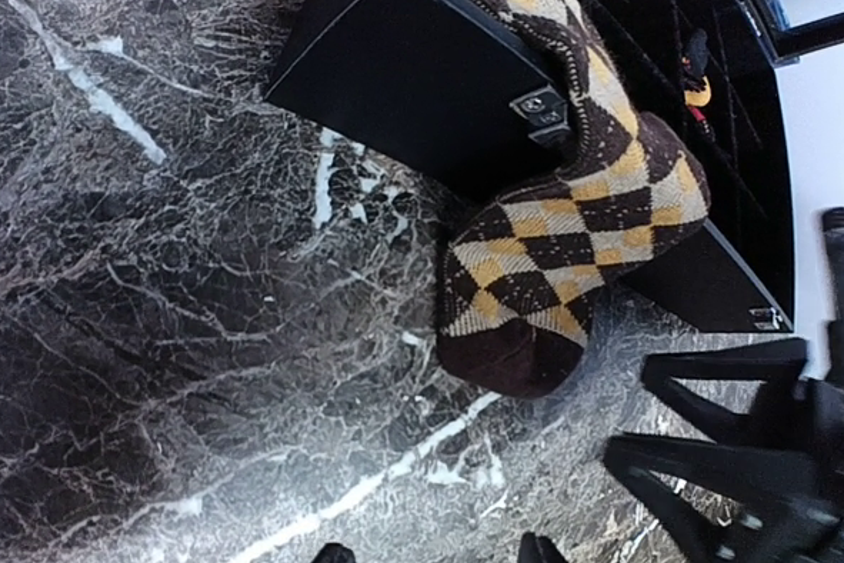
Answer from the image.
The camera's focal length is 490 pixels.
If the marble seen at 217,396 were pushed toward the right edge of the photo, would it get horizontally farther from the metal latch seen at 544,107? no
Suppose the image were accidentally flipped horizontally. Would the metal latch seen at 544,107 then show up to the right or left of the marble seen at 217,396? left
